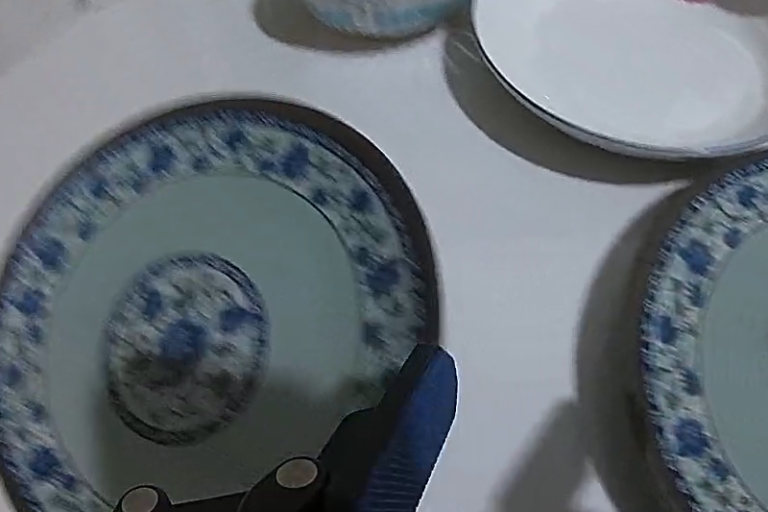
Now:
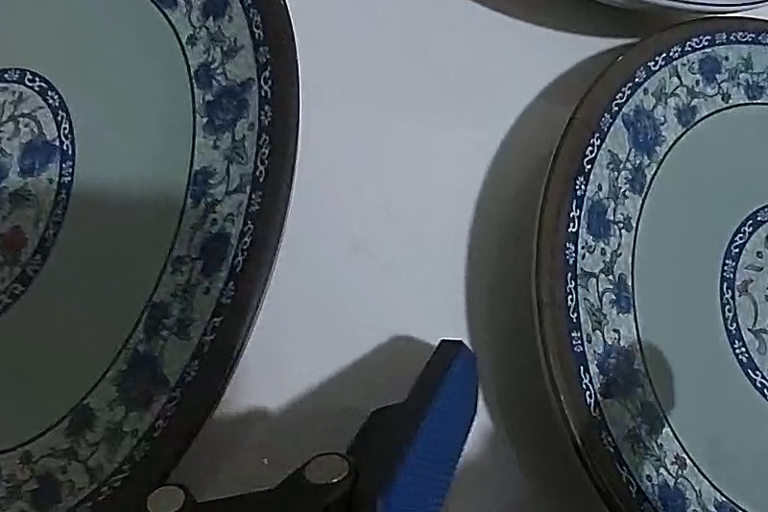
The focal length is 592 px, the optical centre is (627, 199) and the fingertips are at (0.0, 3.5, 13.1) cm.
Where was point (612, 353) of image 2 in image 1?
[685, 425]
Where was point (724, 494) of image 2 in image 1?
out of view
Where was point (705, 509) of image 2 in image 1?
out of view
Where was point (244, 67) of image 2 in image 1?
[392, 248]
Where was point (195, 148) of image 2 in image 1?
[363, 308]
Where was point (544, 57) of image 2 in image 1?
[612, 209]
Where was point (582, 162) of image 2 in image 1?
[647, 289]
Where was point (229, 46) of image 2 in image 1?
[377, 233]
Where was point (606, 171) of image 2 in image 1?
[669, 293]
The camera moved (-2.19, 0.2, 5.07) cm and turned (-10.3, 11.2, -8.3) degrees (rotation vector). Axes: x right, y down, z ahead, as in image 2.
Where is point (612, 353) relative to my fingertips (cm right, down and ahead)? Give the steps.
In image 1: (685, 425)
Lens distortion: small
With the camera's turn undone = (685, 425) rotated by (10.3, -11.2, 8.3) degrees = (545, 308)
Disparity in x = 545 - 612 = -67 px
Pixels from centre = 545 - 627 = -82 px
Depth = (focal length * move right - pixels from centre * move ahead) / disparity = (592 * (-2.19) - (-82) * 5.07) / (-67) = (-1296.48 - (-415.74)) / (-67) = -880.74 / (-67) = 13.1 cm
Right of the camera = (x - centre x) * depth / focal length = (612 - 627) * 13.1 / 592 = -0.3 cm
Down from the camera = (y - centre y) * depth / focal length = (353 - 199) * 13.1 / 592 = 3.4 cm
Offset = (right, down, depth) - fingertips = (-0.3, 3.4, 13.1) - (0.0, 3.5, 13.1) = (-0.3, -0.1, 0.0) cm
Between the fingers? yes
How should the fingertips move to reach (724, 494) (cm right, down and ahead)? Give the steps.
In image 1: out of view, so can't triangulate
Estimated depth: about 13.5 cm
Right of the camera: about 2.4 cm
Down from the camera: about 7.4 cm
Offset = (right, down, depth) - fingertips = (2.4, 7.4, 13.5) - (0.0, 3.5, 13.1) = (2.4, 3.9, 0.4) cm
Between the fingers? no
